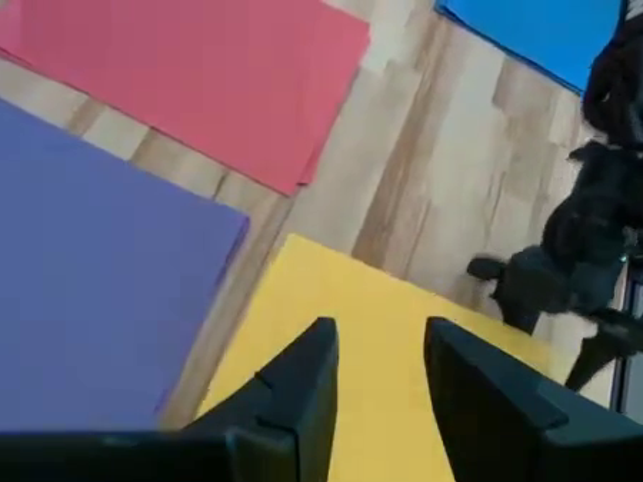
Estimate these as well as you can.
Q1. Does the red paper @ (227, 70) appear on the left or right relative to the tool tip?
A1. left

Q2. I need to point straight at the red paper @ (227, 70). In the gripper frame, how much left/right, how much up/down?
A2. 5.1 in left, then 3.1 in up

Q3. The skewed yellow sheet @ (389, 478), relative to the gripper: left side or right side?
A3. right

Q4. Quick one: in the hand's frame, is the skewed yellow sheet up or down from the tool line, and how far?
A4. 10.0 in down

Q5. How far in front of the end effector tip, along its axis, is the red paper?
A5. 16.4 in

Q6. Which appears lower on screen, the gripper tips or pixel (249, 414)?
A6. pixel (249, 414)

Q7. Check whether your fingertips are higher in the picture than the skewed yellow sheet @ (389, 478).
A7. yes

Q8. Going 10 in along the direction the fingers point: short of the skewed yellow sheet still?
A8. no

